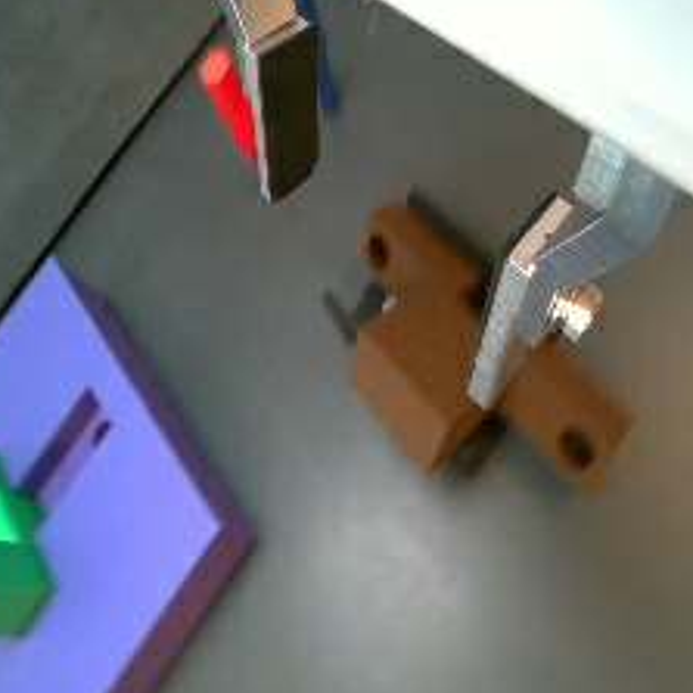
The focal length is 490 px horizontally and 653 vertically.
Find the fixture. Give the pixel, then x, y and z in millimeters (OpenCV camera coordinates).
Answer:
(421, 380), at (36, 13, 238)

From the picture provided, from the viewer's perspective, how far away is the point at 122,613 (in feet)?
0.94

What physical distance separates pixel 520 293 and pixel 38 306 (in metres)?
0.38

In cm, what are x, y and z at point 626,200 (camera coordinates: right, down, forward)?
(5.4, -2.1, 9.3)

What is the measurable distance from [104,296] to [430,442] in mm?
329

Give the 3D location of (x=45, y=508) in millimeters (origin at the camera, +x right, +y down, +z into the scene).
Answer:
(-218, 88, 347)

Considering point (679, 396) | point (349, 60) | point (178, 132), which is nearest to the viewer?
point (679, 396)

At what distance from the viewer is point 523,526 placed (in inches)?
11.46

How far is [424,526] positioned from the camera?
1.005 feet

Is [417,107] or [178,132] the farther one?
[178,132]

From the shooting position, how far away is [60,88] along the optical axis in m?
0.44

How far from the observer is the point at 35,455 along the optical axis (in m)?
0.34

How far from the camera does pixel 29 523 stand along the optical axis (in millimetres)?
328

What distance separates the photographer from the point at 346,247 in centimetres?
37.7

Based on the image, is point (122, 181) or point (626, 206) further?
point (122, 181)

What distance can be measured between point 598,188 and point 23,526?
367 mm

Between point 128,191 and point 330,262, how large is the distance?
0.22 metres

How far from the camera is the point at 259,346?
374 mm
